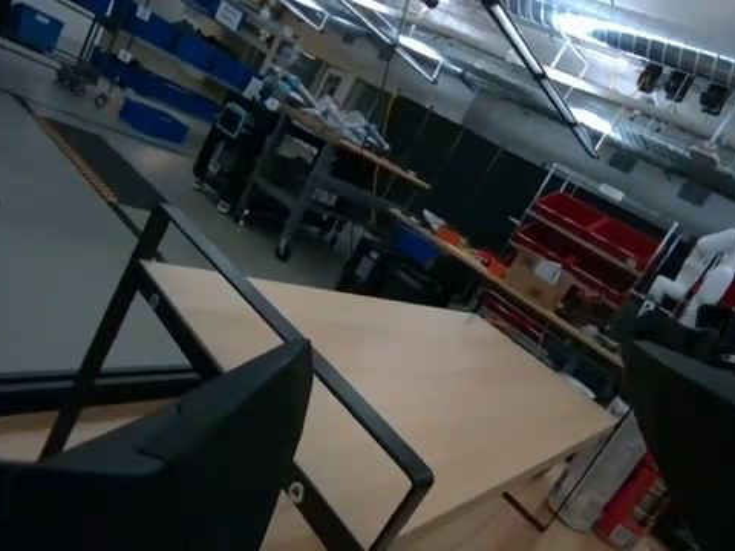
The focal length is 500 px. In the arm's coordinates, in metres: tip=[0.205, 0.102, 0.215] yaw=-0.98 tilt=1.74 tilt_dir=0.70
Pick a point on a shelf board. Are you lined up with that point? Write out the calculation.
Shelf board: at (394, 368)
Where the gripper would land if lowered straight down: below the picture
Gap right in the picture ≈ 0.006 m
Gap up in the picture ≈ 0.198 m
Picture right, in the arm's axes = (cos(yaw), sin(yaw)) = (cos(-0.98), sin(-0.98)) = (0.557, -0.830)
Picture up, in the arm's axes = (-sin(yaw), cos(yaw)) = (0.830, 0.557)
Move = gap right × picture right + gap up × picture up = 0.006 × (0.557, -0.830) + 0.198 × (0.830, 0.557) = (0.168, 0.105) m
Goal = tip + move = (0.205, 0.102) + (0.168, 0.105) = (0.373, 0.207) m
Distance to move = √(0.168² + 0.105²) = 0.198 m
Lined up (within 0.02 m)? 0.198 ≥ 0.02, so no
